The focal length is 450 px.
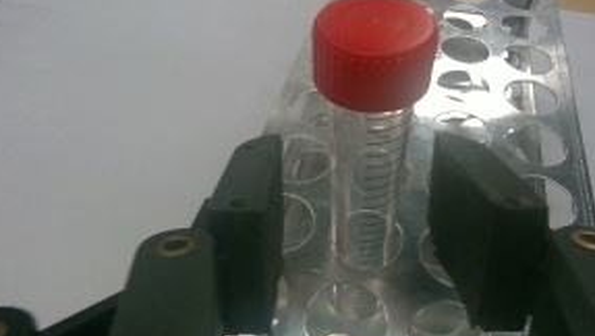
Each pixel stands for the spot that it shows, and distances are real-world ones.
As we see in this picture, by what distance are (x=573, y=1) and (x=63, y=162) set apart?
0.410 metres

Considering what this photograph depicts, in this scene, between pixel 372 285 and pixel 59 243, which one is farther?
pixel 59 243

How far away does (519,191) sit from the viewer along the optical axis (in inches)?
2.89

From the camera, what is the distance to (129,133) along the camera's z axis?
25.1cm

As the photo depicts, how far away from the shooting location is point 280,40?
308mm

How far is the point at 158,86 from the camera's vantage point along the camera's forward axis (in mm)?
279

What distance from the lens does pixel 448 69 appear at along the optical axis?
166 millimetres

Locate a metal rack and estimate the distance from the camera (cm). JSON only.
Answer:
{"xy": [496, 52], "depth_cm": 17.2}

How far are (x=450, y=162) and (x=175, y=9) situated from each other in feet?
0.981

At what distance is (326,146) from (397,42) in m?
0.070

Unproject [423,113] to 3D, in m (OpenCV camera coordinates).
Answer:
(0.043, -0.019, 0.150)

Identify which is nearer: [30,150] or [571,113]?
[571,113]

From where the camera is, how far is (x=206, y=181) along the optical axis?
22.8 cm

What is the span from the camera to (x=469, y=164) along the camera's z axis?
83 millimetres

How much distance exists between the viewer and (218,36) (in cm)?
31.2

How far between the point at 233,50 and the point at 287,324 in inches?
9.37

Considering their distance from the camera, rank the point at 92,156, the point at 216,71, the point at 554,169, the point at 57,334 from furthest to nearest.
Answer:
the point at 216,71 > the point at 92,156 > the point at 554,169 > the point at 57,334

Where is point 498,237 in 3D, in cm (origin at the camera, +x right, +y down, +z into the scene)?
(3.3, 1.1, 7.1)
